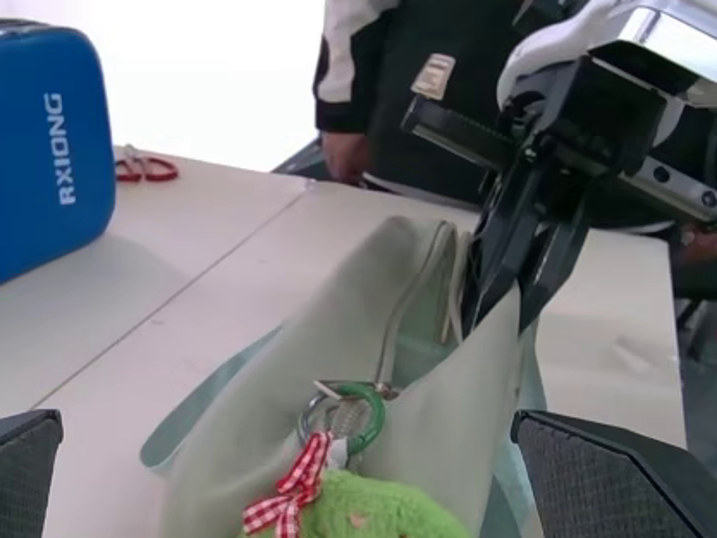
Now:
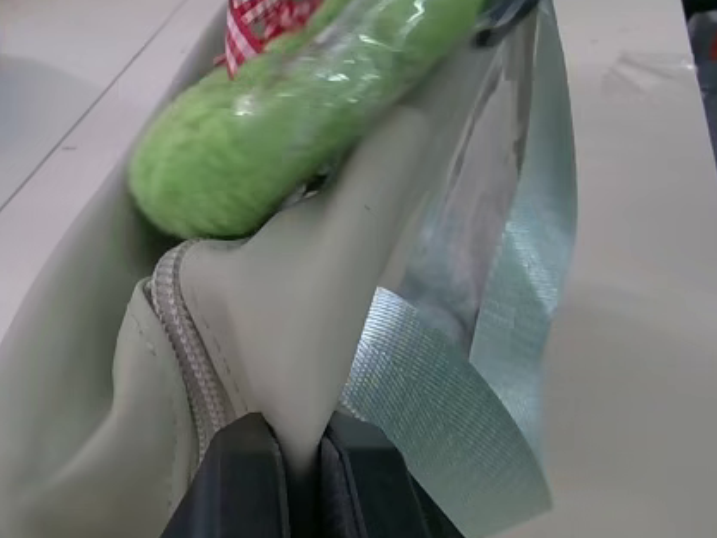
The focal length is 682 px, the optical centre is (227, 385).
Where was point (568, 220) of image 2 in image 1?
hidden
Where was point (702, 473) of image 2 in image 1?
out of view
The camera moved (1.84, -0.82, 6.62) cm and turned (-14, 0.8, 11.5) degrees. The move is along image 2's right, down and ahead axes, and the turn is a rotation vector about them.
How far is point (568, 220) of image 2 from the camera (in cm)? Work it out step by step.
In image 1: hidden, so can't triangulate
Estimated depth ≈ 21.2 cm
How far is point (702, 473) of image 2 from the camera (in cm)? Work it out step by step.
In image 1: out of view, so can't triangulate
Estimated depth ≈ 22.8 cm
